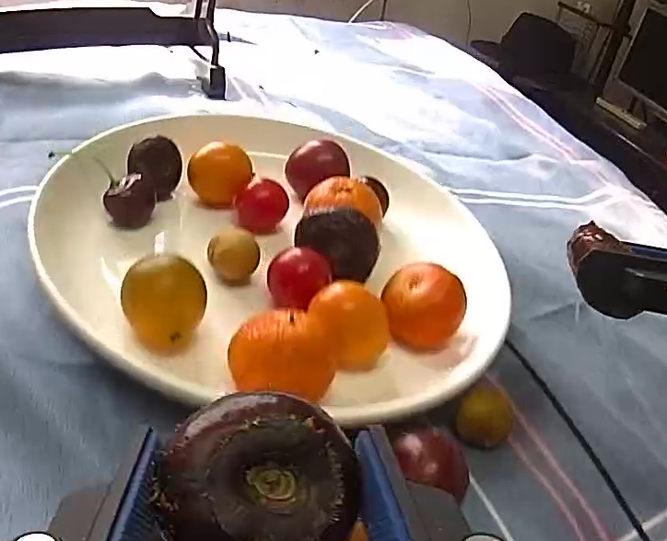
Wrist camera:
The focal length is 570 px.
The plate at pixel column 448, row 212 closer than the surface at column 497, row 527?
No.

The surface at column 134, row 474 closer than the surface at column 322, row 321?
Yes.

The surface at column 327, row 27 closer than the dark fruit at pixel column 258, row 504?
No.

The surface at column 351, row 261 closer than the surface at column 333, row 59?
Yes.

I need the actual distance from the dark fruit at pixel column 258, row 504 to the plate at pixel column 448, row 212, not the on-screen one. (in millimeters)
280 mm.

